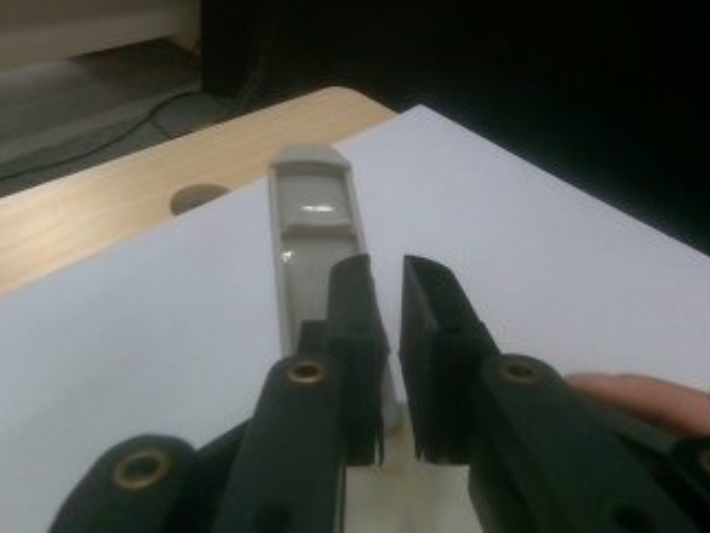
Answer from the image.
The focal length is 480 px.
depth of the point at (191, 123)
A rough figure will do.
65 inches
Need depth of the point at (285, 114) from the camera. A rough figure will do.
18 inches
How far away does the point at (125, 209) sit from the point where this was shot? A rough figure will do.
13 inches
From the camera's point of view, how much farther is the point at (529, 58) than the point at (65, 236)? A rough figure will do.
16 inches
Is the point at (631, 263) nearer than 20 inches to the camera or not?
Yes
